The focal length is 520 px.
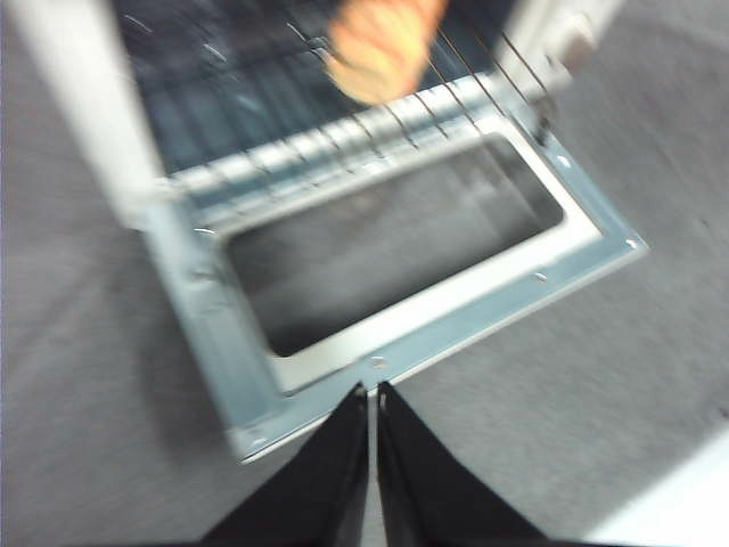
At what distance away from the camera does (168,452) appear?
294mm

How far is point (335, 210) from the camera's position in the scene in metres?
0.386

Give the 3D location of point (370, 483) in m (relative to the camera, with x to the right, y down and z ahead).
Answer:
(-0.001, 0.122, 0.302)

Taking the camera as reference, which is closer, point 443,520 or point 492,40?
point 443,520

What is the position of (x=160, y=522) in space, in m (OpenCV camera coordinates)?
(-0.114, 0.133, 0.278)

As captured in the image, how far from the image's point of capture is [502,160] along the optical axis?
1.429 feet

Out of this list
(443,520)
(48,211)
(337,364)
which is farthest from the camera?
(48,211)

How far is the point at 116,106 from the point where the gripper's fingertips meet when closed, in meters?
0.200

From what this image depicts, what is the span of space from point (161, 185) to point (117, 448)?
0.151 meters

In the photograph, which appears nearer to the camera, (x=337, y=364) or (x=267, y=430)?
(x=267, y=430)

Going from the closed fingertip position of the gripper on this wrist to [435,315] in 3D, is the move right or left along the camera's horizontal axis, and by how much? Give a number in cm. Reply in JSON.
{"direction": "right", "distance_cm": 3.9}

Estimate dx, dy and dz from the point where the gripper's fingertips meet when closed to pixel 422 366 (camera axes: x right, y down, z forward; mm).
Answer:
(28, 26, 186)

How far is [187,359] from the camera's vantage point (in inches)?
12.54

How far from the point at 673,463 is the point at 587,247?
153 millimetres

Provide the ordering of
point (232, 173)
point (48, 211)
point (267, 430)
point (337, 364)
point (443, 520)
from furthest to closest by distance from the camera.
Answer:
point (48, 211) > point (232, 173) > point (337, 364) > point (267, 430) > point (443, 520)

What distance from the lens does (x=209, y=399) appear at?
0.310 metres

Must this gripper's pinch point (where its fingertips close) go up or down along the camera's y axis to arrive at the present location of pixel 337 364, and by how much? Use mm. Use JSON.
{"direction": "down", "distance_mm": 23}

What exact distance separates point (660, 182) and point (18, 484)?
20.02 inches

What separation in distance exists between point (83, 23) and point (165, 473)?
0.742ft

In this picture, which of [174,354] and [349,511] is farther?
[174,354]

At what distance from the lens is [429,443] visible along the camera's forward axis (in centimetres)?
9.0

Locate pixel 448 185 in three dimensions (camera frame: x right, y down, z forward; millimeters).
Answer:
(60, -71, 415)

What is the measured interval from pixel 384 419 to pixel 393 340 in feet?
0.713

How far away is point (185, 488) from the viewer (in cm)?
28.7

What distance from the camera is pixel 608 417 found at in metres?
0.345

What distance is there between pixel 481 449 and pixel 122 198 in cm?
26.0

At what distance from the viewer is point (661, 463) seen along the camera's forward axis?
33.6 centimetres
